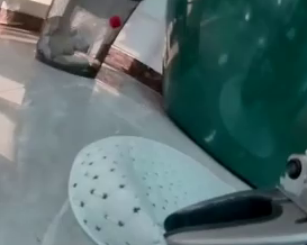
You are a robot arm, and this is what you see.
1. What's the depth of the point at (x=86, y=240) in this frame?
8.8 cm.
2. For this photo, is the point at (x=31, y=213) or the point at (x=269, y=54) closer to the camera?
the point at (x=31, y=213)
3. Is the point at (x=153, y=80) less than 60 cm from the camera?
no
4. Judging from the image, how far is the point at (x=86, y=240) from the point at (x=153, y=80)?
I get 94.6 cm.
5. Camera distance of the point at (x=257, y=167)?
Roughly 41.6 cm.
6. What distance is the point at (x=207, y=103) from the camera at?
Roughly 44.0 cm.
